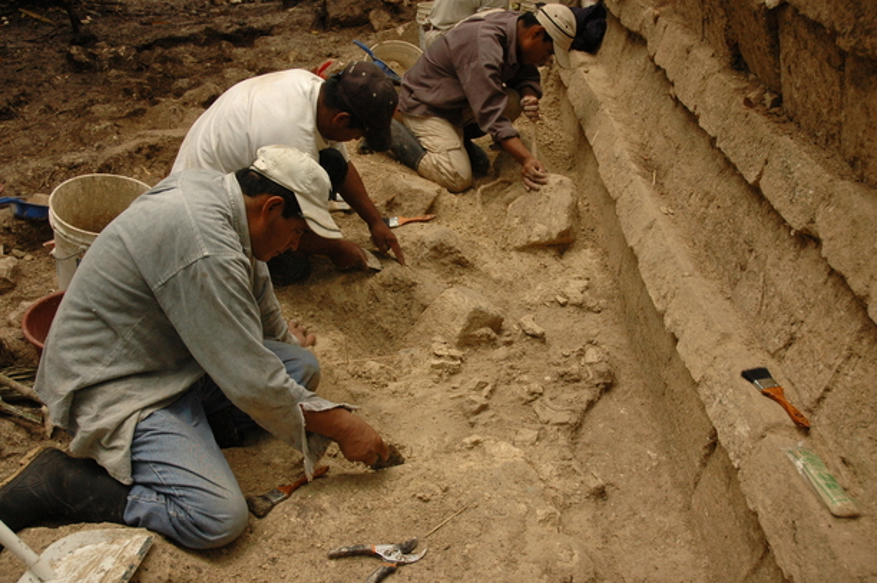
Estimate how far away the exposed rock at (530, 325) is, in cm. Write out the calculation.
Edges: (522, 316), (542, 339)
Real span: about 15.3 cm
Span in the image = sqrt((542 - 522)^2 + (339 - 316)^2) = 30 px
Focal length: about 650 px
Distance = focal length * real span / span in the image = 650 * 15.3 / 30 = 331.5 cm
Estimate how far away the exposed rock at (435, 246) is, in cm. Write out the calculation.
Edges: (405, 241), (475, 244)
Real span: about 39.4 cm
Span in the image = sqrt((475 - 405)^2 + (244 - 241)^2) = 70 px
Distance = focal length * real span / span in the image = 650 * 39.4 / 70 = 365.9 cm
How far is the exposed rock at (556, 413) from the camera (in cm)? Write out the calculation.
Edges: (532, 404), (580, 420)
Real span: about 21.3 cm
Span in the image = sqrt((580 - 532)^2 + (420 - 404)^2) = 51 px
Distance = focal length * real span / span in the image = 650 * 21.3 / 51 = 271.5 cm
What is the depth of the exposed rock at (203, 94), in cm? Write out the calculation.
Edges: (179, 99), (222, 89)
Real span: about 40.4 cm
Span in the image = sqrt((222 - 179)^2 + (99 - 89)^2) = 44 px
Distance = focal length * real span / span in the image = 650 * 40.4 / 44 = 596.8 cm
